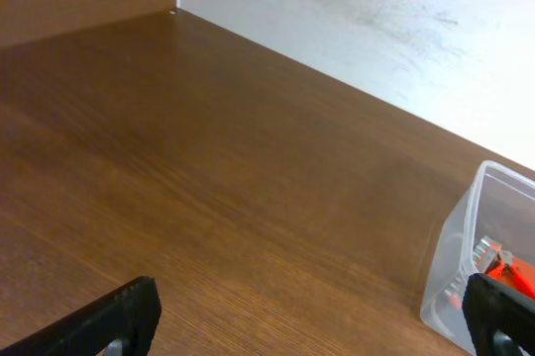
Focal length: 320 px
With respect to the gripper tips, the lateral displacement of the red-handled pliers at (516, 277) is 23.0 cm right.
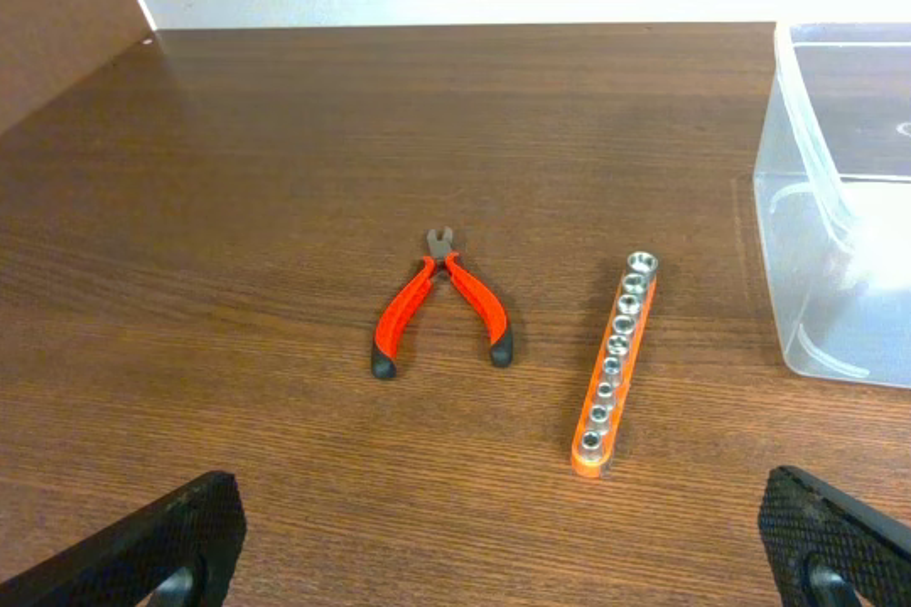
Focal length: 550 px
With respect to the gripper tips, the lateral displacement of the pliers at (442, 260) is 3.7 cm left.
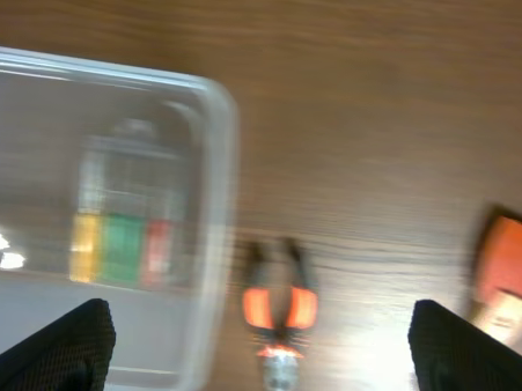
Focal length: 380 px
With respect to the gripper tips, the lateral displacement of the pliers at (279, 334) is 1.6 cm right.
